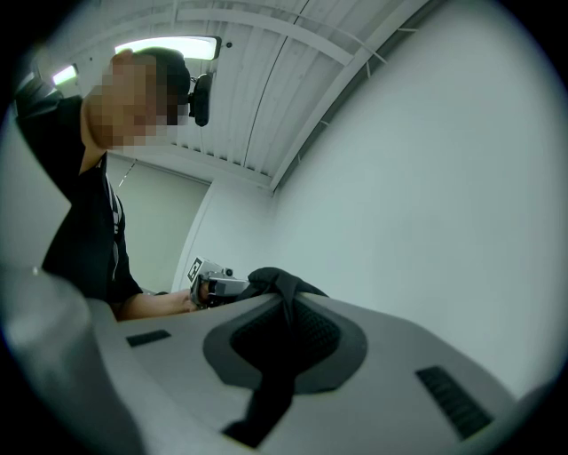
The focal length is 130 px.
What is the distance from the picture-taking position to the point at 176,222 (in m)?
1.592

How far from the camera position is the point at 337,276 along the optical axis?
19.53 inches

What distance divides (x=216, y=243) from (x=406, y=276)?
187.0 centimetres

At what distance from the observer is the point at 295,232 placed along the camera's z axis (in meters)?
1.041

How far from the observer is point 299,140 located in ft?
4.135

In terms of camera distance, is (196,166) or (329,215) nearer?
(329,215)

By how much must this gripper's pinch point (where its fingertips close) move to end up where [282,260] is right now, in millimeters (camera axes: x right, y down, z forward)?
(-44, 225, 981)

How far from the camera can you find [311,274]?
0.666 m

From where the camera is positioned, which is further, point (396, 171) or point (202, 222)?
point (202, 222)

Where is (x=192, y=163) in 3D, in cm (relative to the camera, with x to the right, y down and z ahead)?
(-147.5, -98.0, 166.9)

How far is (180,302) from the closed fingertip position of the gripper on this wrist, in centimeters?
31.5

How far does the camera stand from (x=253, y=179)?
2040mm

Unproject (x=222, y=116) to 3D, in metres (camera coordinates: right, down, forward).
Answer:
(-0.788, -1.308, 1.224)

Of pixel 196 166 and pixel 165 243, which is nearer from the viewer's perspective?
pixel 165 243

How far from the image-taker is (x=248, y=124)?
132.5cm

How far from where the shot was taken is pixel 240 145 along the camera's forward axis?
162.7 cm

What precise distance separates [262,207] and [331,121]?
148.2 centimetres

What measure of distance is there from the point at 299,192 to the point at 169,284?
1989 mm

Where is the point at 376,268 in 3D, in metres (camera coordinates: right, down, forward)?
(0.269, 0.127, 0.358)

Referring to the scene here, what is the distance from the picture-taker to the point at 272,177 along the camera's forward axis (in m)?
2.169

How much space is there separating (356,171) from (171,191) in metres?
2.427

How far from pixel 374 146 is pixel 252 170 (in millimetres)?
1941

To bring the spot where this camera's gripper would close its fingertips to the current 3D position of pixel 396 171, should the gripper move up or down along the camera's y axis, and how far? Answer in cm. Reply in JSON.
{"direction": "up", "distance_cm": 25.0}

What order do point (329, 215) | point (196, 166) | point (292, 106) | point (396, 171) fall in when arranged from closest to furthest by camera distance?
point (396, 171)
point (329, 215)
point (292, 106)
point (196, 166)

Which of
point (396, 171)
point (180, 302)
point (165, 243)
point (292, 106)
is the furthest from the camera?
point (165, 243)

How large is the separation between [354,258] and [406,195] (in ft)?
0.893

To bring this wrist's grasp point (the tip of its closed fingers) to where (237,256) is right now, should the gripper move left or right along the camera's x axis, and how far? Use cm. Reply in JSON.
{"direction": "left", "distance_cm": 67.9}
